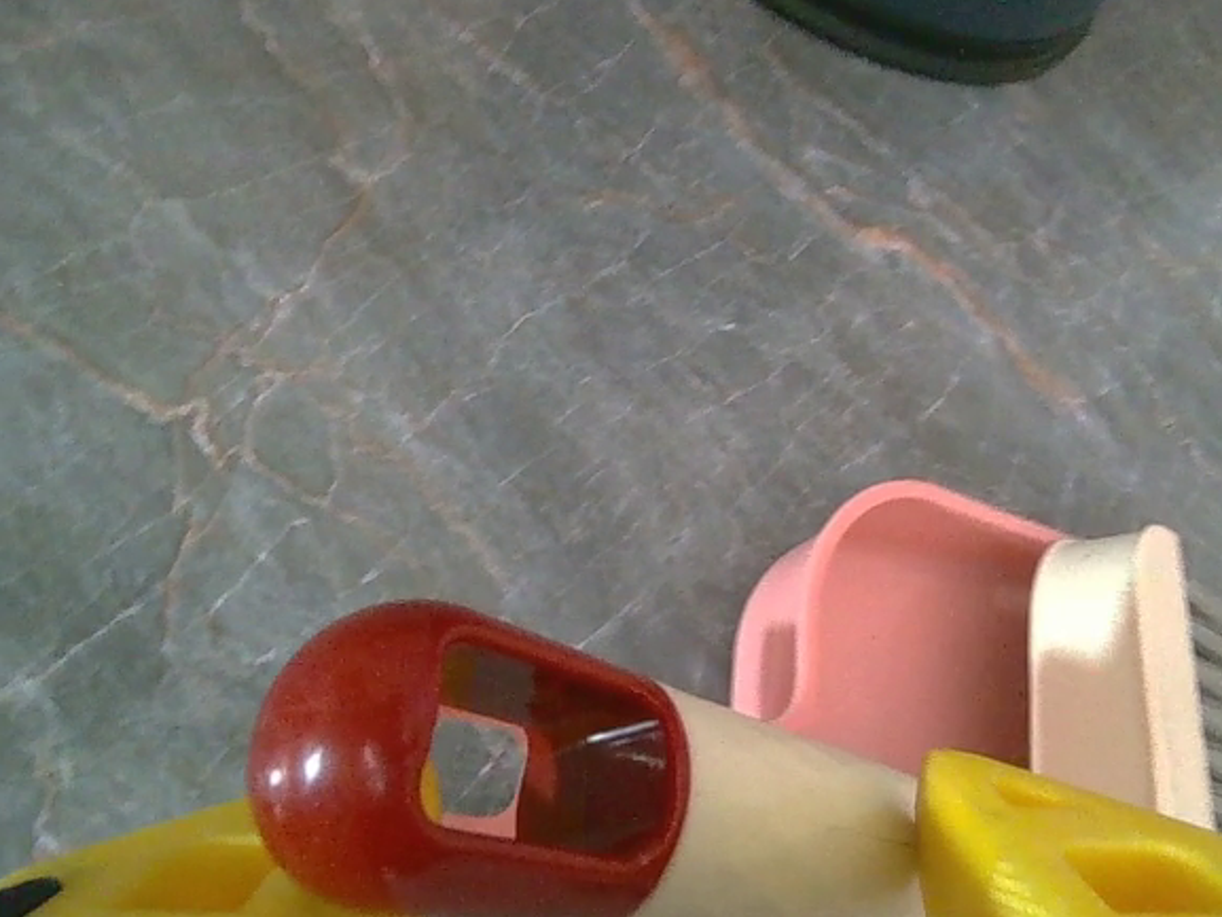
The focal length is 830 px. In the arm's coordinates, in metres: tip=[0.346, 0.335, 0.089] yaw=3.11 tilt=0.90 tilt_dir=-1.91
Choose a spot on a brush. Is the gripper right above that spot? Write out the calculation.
Brush: pixel (805, 807)
Where the gripper would land: (678, 793)
Gap right in the image: about 0.007 m
Gap up in the image: about -0.002 m
Image right, in the arm's axes = (cos(yaw), sin(yaw)) = (cos(3.11), sin(3.11)) = (-1.000, 0.032)
Image up, in the arm's axes = (-sin(yaw), cos(yaw)) = (-0.032, -1.000)
Move = gap right * image right + gap up * image up = 0.007 * (-1.000, 0.032) + (-0.002) * (-0.032, -1.000) = (-0.007, 0.002) m
New position = tip + move = (0.346, 0.335) + (-0.007, 0.002) = (0.339, 0.337) m
Length of the move = sqrt((-0.007)^2 + 0.002^2) = 0.007 m
Lined up (within 0.02 m)? 0.007 < 0.02, so yes
